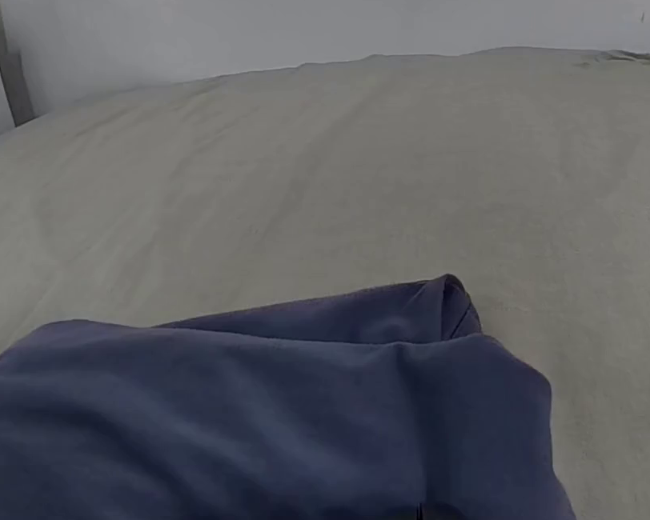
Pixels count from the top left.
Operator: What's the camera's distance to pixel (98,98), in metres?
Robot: approximately 1.174 m
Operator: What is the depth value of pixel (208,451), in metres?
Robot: approximately 0.140 m
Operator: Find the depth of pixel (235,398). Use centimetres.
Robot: approximately 15.0 cm
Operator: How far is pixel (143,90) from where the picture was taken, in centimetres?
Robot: approximately 108.2 cm
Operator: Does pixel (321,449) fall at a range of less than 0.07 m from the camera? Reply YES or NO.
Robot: NO
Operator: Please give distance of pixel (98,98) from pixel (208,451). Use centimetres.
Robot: approximately 131.3 cm
